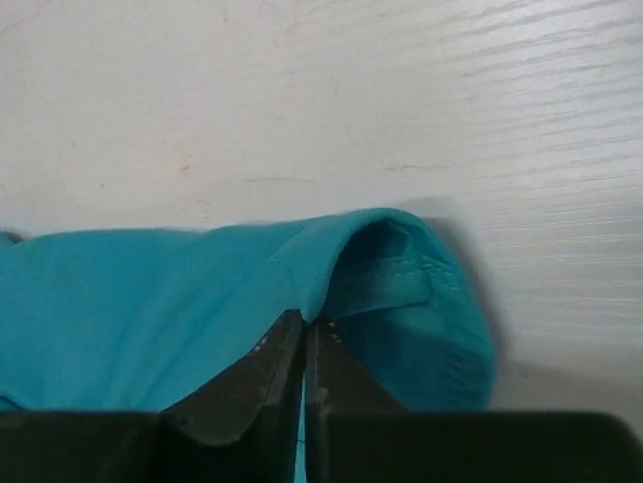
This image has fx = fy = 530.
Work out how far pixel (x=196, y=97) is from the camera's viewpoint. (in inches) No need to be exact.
8 in.
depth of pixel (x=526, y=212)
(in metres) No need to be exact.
0.13 m.
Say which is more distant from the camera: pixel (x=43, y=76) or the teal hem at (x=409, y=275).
Pixel (x=43, y=76).
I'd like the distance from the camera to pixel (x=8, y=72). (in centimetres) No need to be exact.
30 cm.
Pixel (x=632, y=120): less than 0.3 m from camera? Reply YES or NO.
YES.
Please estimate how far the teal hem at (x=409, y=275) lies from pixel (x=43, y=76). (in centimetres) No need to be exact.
23 cm.
